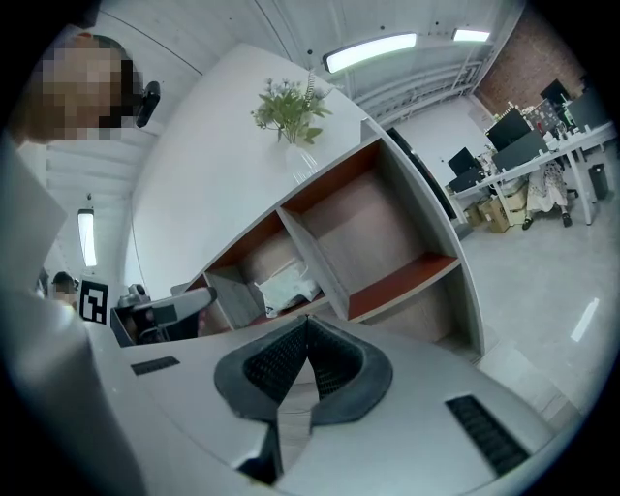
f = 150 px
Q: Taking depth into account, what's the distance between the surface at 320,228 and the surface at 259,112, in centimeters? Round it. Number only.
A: 37
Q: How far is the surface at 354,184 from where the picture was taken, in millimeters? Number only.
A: 372
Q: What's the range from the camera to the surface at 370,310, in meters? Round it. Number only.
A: 0.25
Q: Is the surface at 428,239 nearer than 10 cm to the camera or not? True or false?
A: False.
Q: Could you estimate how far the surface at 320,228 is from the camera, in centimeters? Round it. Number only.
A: 41
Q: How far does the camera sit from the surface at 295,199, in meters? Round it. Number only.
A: 0.31
